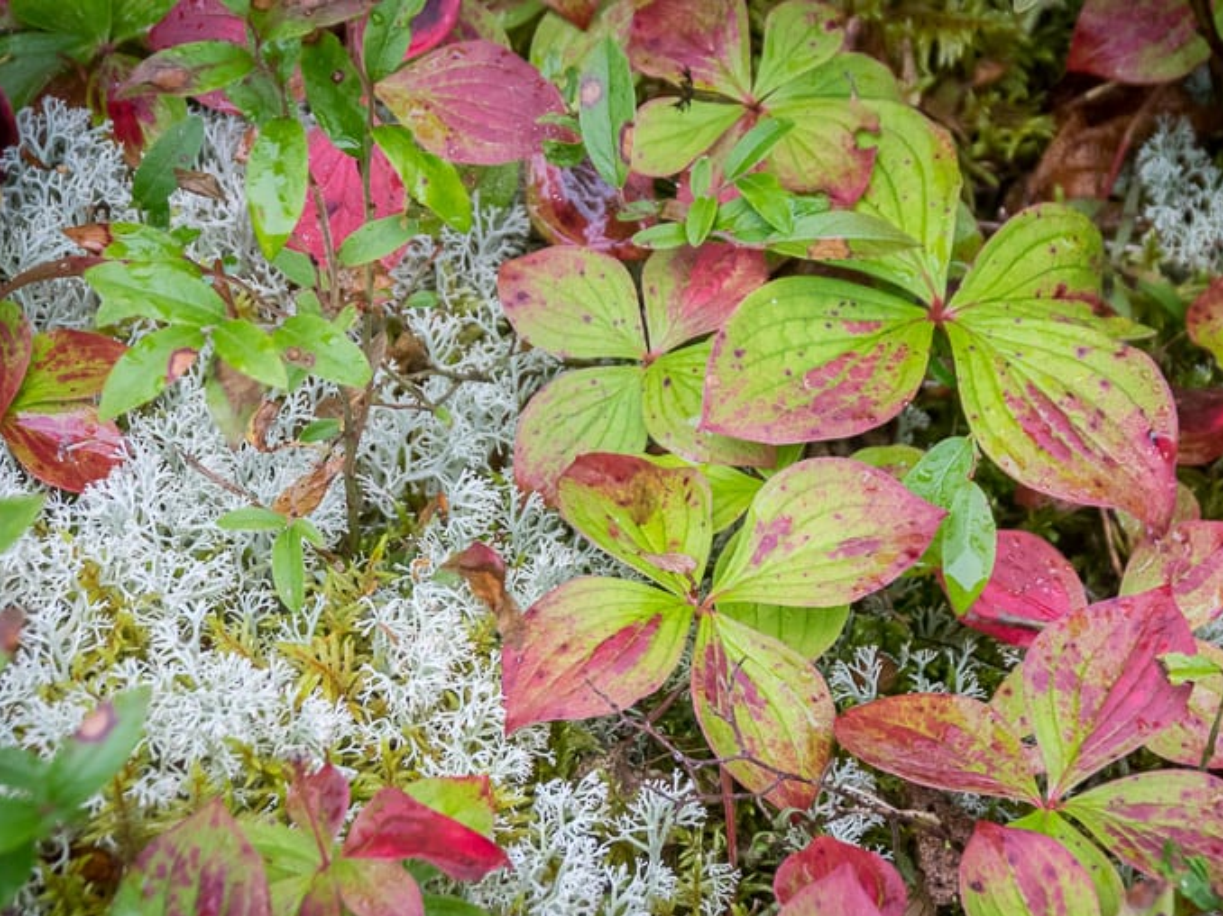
Does the camera see the red leaf located at <1103, 684> from a shorter distance than the spot at pixel <910, 229>? Yes or no?
Answer: Yes
In this picture, how far from the camera is the variegated red and green leaf located at <825, 536> (centimeters)?
Answer: 27.9 centimeters
For this image, determine the depth of the spot at pixel <233, 653>. Give it in centimeters.
Answer: 27.4 centimeters
How far off is the spot at pixel <1104, 675> from whoever took this picture (centimeters)?
Answer: 27.4 centimeters
How much distance separates the camera from the spot at pixel <98, 520> (centimeters)?
Answer: 28.7 centimeters
